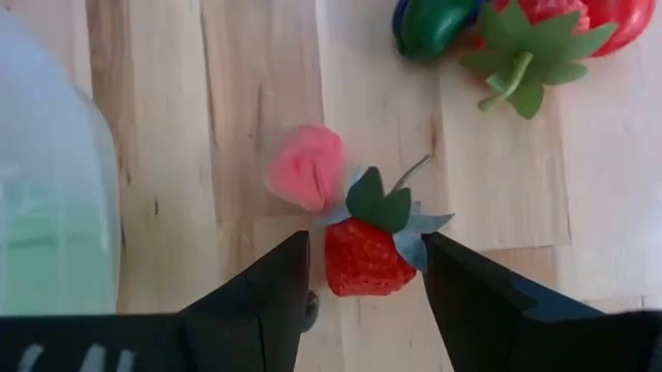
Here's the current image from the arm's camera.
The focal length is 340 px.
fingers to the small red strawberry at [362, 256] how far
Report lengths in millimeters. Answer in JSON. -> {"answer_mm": 6}
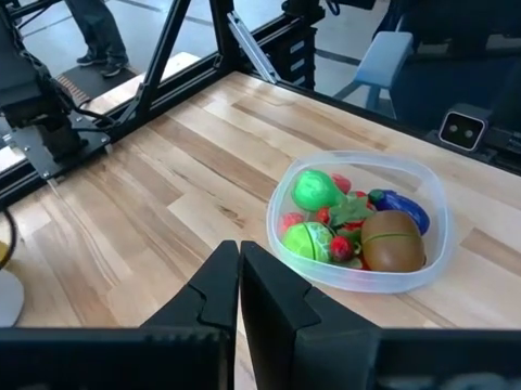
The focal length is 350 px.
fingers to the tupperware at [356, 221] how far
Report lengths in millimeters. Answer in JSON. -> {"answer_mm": 283}
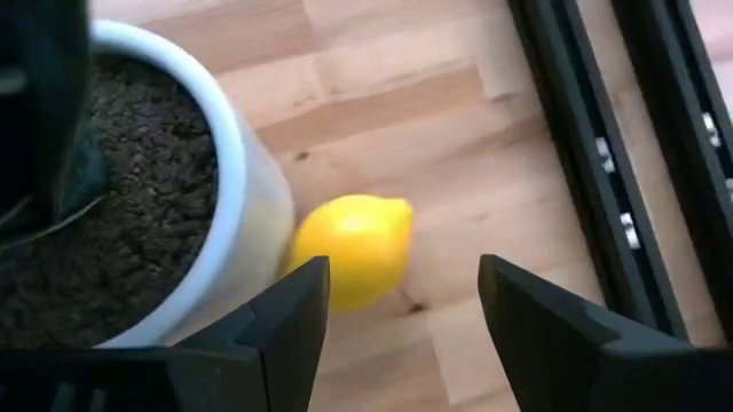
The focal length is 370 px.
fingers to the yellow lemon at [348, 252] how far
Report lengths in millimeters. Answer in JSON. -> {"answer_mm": 33}
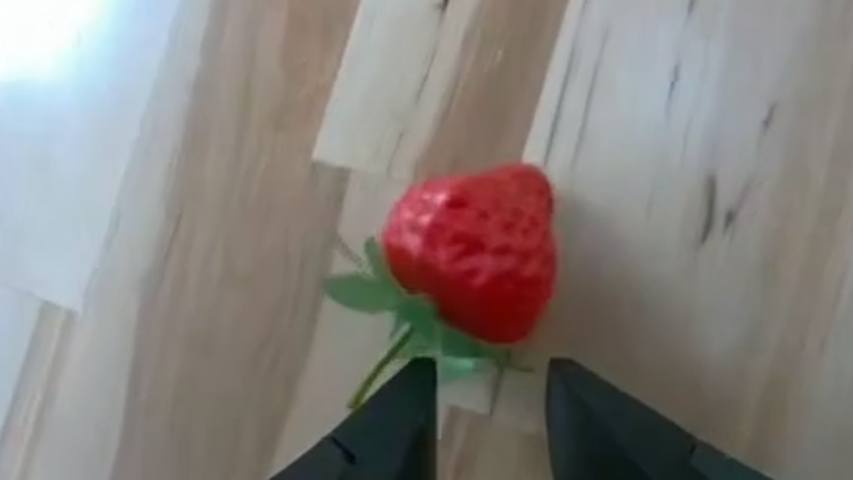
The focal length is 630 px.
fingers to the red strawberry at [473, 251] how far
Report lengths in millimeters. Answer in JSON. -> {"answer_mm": 28}
